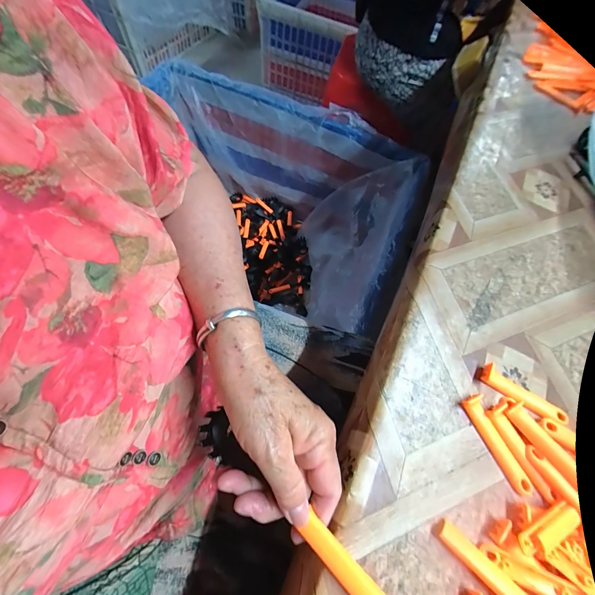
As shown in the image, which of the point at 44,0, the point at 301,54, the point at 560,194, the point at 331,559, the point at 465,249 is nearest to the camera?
the point at 44,0

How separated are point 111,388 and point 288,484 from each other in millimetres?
128

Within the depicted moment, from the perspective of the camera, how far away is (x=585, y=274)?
1.046 ft

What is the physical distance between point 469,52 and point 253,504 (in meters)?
0.709

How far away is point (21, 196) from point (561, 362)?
420 mm

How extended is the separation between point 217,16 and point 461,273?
1955mm

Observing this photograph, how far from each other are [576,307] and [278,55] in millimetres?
1344

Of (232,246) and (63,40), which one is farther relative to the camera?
(232,246)

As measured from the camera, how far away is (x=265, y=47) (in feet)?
4.141

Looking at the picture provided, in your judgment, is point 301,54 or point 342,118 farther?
point 301,54

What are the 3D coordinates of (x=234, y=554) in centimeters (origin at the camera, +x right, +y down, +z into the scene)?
(-7.1, 28.9, 33.3)

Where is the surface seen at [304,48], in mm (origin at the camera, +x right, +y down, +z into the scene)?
(28, -925, 1102)

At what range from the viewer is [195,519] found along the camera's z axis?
33.5 centimetres

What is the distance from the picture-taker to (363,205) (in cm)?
86.7

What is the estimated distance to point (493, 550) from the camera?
0.208 meters

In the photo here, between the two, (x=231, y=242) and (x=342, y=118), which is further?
(x=342, y=118)

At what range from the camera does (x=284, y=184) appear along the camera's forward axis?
1044 millimetres

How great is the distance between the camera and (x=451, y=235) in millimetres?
320

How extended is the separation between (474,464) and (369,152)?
2.533ft

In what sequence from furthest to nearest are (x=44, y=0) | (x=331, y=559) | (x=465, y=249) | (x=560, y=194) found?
1. (x=560, y=194)
2. (x=465, y=249)
3. (x=331, y=559)
4. (x=44, y=0)

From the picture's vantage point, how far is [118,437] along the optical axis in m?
0.178

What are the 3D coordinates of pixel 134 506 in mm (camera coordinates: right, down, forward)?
(-133, 170, 241)

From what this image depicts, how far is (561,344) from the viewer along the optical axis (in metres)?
0.281
